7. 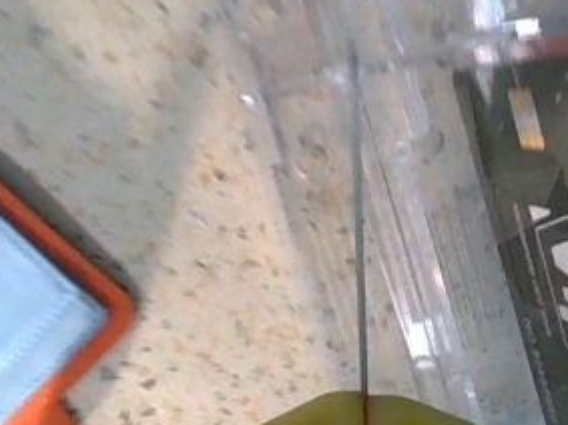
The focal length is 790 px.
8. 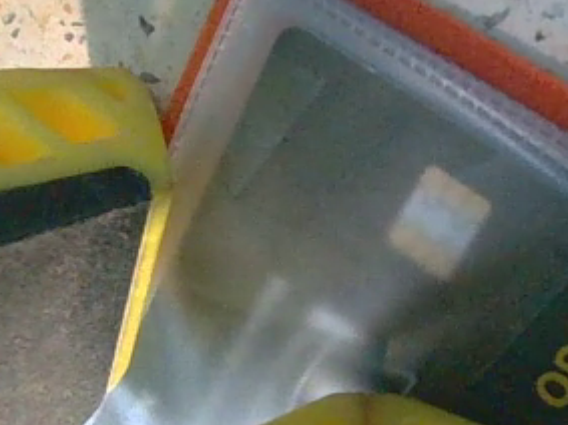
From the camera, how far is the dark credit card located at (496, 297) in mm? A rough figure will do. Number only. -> 91
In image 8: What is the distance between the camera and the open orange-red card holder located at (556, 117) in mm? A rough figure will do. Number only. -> 85
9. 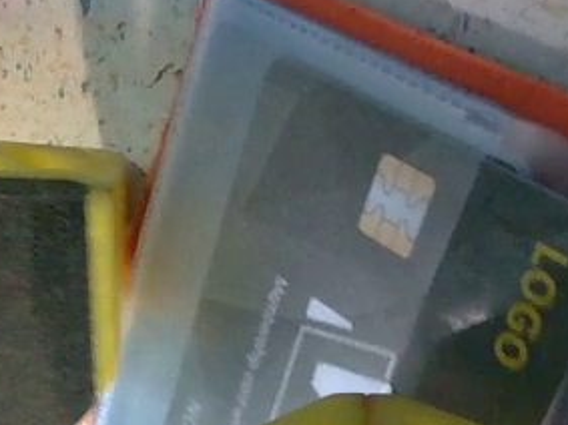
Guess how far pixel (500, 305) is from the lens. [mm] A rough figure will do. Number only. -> 94
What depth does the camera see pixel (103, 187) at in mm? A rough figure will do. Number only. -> 113
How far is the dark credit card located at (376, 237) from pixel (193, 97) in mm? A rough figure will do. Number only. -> 38
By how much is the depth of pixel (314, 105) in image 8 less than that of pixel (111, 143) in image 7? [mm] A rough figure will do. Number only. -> 86
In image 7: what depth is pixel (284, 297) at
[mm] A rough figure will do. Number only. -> 194
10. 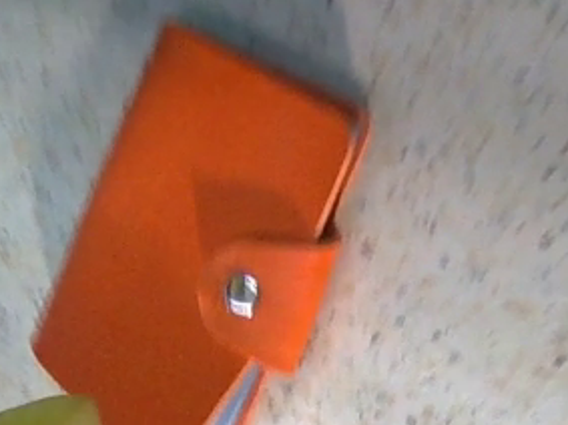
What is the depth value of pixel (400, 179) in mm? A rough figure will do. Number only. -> 198
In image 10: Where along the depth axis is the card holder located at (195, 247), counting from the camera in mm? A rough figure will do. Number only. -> 209
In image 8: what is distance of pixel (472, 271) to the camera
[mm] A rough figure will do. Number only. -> 92
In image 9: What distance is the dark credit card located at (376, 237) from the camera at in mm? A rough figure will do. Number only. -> 103
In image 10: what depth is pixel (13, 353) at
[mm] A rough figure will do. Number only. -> 266
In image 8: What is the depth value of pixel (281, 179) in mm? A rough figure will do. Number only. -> 104
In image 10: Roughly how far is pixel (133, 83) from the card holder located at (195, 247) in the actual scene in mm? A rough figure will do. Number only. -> 62
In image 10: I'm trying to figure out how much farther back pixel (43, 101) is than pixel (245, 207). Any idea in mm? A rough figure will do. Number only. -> 57
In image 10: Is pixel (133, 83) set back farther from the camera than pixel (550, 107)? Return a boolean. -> True
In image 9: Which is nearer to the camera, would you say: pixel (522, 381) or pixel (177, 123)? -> pixel (522, 381)
